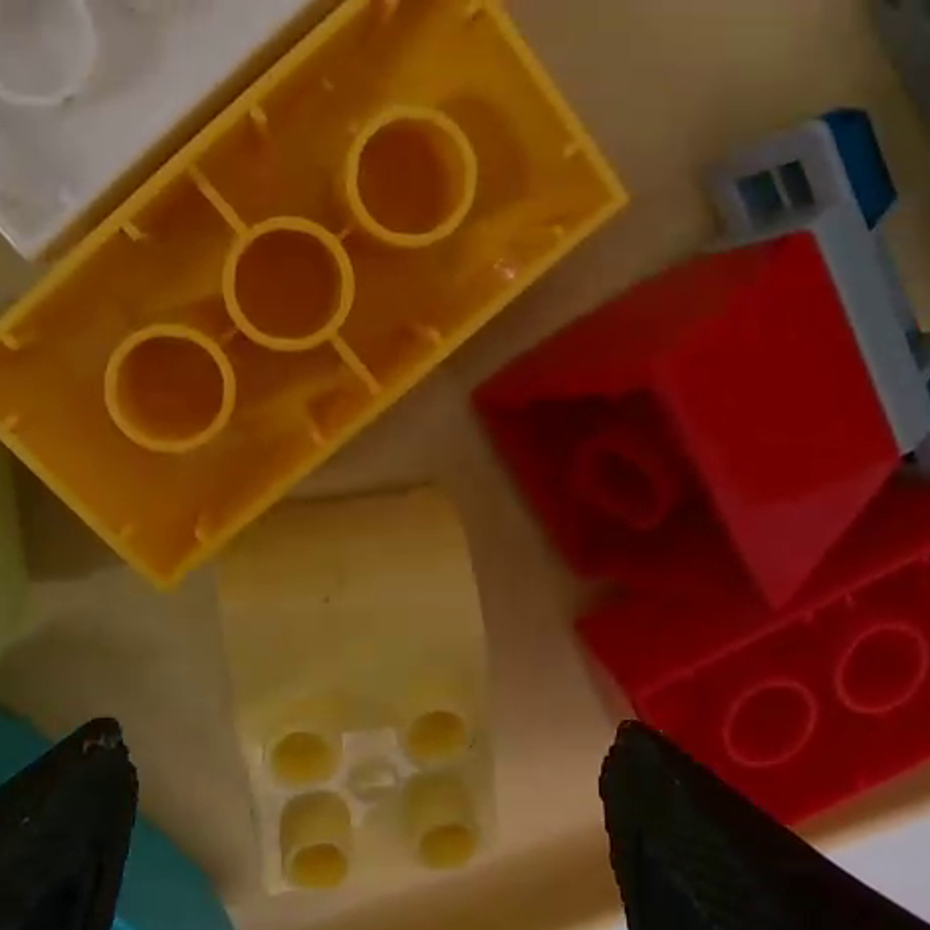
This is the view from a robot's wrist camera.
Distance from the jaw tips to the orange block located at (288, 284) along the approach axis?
The orange block located at (288, 284): 15mm.
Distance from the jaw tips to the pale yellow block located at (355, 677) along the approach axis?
The pale yellow block located at (355, 677): 6mm.
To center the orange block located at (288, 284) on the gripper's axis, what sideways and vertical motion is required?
Shift 8mm to the left and 55mm up.
